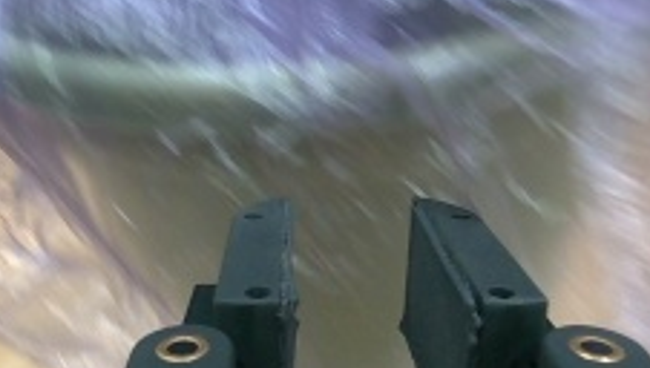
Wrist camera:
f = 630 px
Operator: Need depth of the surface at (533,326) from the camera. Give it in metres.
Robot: roughly 0.081 m
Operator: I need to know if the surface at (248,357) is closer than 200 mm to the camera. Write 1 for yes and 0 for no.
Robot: 1
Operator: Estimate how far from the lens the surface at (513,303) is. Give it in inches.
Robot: roughly 3.1 in
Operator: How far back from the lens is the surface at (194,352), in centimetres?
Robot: roughly 7.3 cm
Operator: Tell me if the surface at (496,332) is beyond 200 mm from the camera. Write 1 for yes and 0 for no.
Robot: 0
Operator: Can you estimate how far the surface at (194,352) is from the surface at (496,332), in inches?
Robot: roughly 1.5 in
